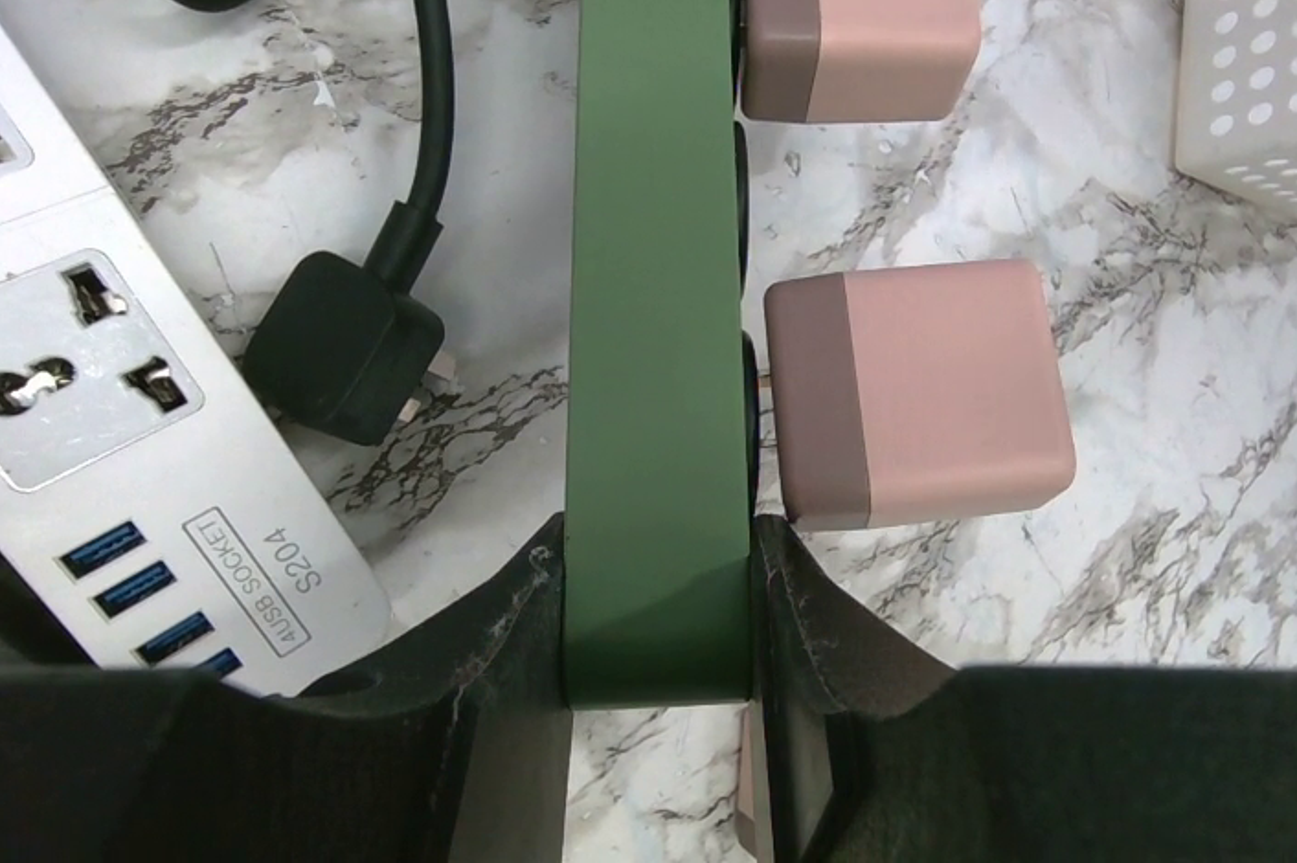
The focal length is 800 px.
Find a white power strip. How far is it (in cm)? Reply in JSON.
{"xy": [103, 448], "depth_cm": 14.7}
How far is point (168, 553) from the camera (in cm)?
15.3
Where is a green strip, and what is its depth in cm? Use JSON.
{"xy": [654, 432], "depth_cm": 12.5}
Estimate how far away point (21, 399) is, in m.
0.140
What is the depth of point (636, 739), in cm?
24.0
